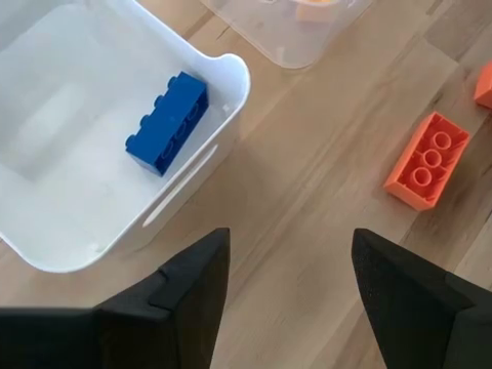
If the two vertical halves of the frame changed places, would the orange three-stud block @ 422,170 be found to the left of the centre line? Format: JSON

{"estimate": "yes"}

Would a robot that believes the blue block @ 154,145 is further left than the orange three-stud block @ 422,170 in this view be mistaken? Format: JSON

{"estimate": "no"}

